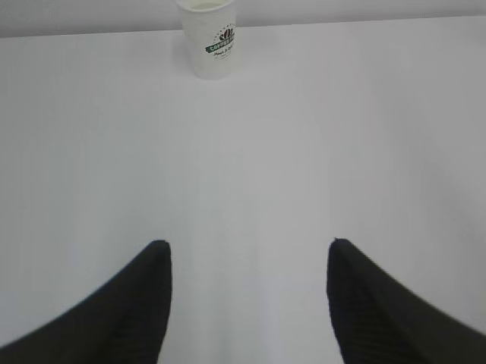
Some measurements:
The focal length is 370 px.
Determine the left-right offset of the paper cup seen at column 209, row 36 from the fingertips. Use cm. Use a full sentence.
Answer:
The lateral shift required before the jaws line up with the paper cup seen at column 209, row 36 is 4.8 centimetres left.
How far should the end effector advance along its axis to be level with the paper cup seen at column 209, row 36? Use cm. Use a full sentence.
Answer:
In the gripper's forward direction, the gap from the tips to the paper cup seen at column 209, row 36 measures 41.0 centimetres.
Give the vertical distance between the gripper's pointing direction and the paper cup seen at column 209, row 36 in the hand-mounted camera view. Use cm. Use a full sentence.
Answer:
In the tool frame, the up-or-down offset from the tool line to the paper cup seen at column 209, row 36 is 5.9 centimetres up.
